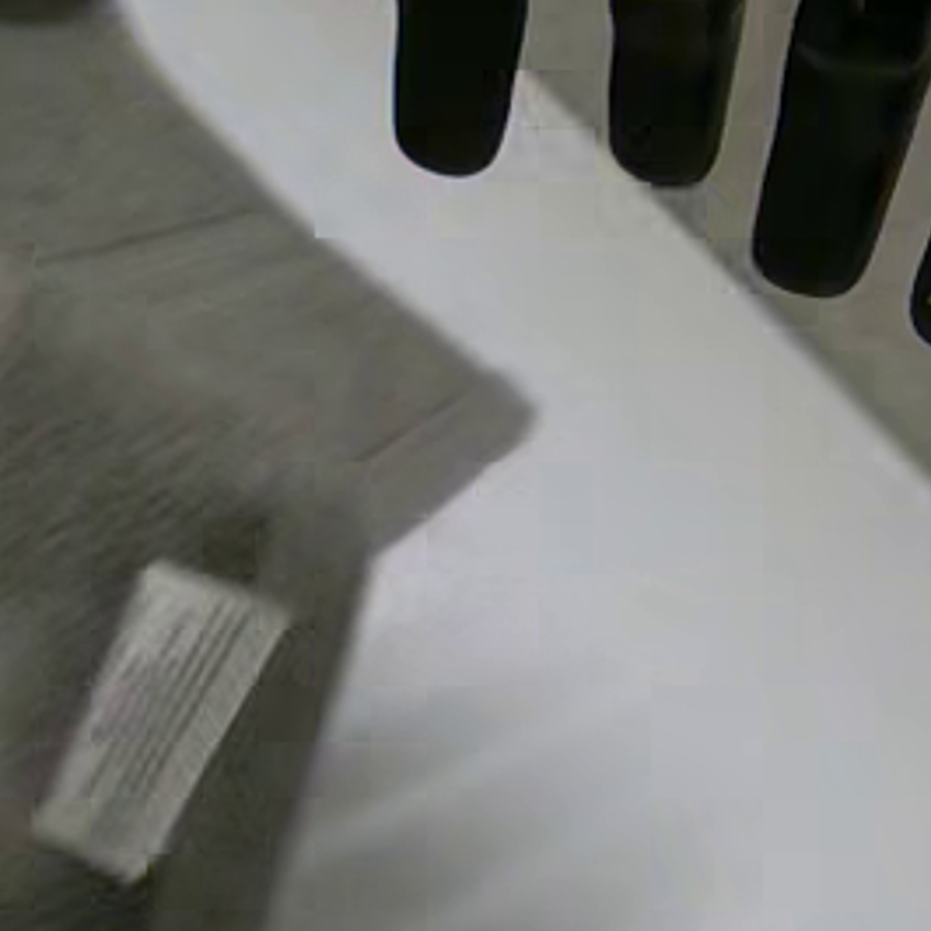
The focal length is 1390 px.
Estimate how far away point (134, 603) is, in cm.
27.5
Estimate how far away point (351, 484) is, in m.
0.347
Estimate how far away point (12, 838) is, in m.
0.224
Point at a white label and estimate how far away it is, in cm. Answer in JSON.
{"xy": [159, 715], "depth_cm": 26.0}
